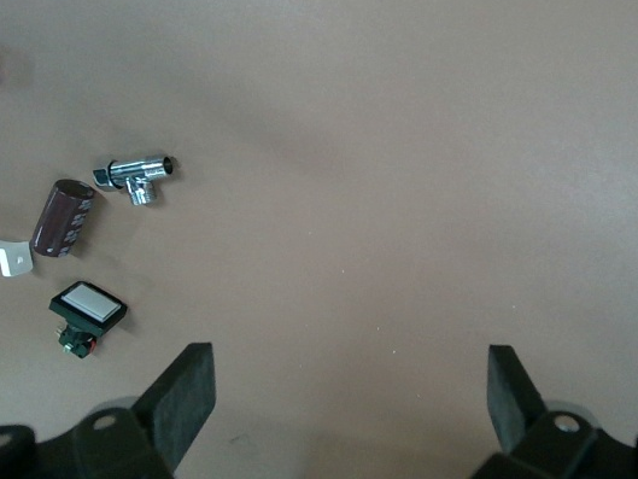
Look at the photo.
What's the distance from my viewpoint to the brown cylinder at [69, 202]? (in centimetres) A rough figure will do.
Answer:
Depth: 37 centimetres.
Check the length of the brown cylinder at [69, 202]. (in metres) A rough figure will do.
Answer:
Approximately 0.07 metres.
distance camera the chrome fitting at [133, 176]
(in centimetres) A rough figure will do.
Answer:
About 37 centimetres from the camera.
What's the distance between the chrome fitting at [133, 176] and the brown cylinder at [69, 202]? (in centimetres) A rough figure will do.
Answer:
roughly 6 centimetres
